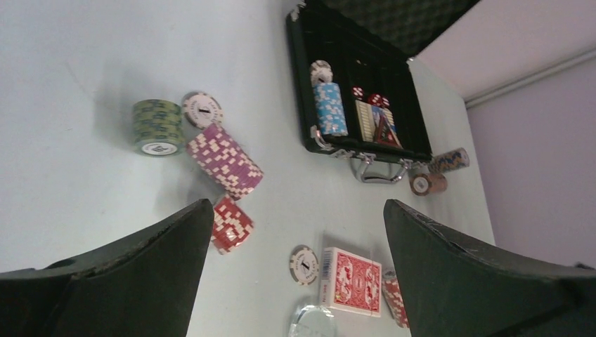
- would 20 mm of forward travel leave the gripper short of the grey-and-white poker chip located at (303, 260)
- yes
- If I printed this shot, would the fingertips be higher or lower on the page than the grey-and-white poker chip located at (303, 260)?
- higher
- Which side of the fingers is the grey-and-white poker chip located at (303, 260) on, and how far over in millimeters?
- right 6 mm
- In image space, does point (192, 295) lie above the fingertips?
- no
